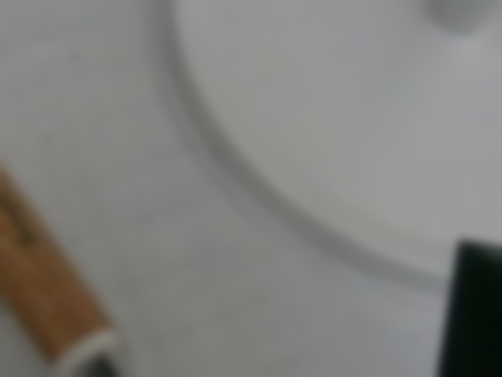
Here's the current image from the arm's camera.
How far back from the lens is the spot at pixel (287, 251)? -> 21.6 cm
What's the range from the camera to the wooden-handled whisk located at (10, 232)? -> 17.4 cm
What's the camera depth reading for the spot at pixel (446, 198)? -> 22.6 cm
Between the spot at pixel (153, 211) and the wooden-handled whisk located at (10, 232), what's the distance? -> 5.1 cm
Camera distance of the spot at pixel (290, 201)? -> 21.4 cm
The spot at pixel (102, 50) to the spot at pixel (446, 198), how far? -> 12.6 cm
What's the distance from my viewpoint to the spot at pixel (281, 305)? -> 20.7 cm
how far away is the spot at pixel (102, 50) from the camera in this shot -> 23.5 cm
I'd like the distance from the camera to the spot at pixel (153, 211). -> 21.2 cm
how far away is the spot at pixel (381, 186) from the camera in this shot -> 22.3 cm
